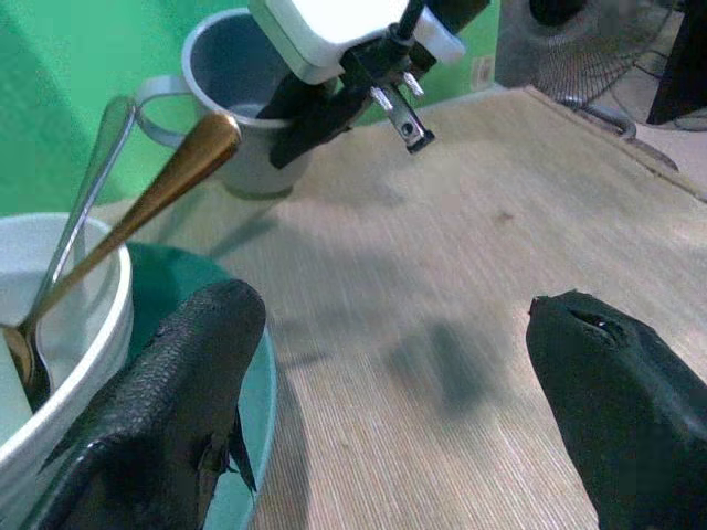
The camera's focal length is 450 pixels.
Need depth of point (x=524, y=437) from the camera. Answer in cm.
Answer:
About 17.1 cm
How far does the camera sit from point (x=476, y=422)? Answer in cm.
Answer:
About 17.8 cm
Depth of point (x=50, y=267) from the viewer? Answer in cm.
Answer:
About 17.5 cm
